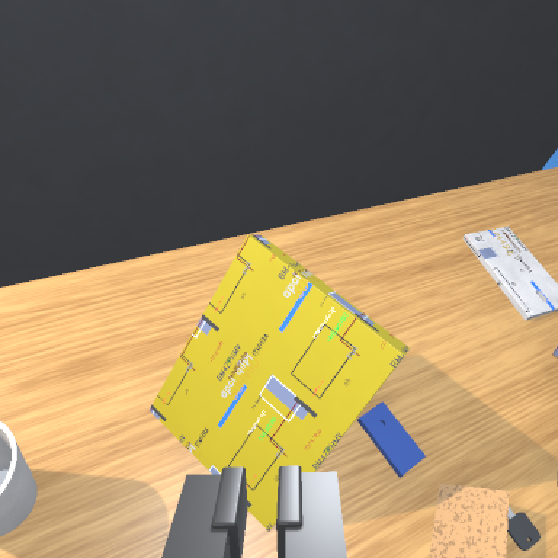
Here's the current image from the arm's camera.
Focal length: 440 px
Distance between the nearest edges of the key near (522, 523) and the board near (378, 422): 7.4 centimetres
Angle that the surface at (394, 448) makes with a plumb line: 89°
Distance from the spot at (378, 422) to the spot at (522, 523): 15.7 centimetres
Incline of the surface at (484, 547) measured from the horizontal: 47°
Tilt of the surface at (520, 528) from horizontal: 0°
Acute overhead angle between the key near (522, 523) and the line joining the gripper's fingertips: 62°
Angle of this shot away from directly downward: 39°
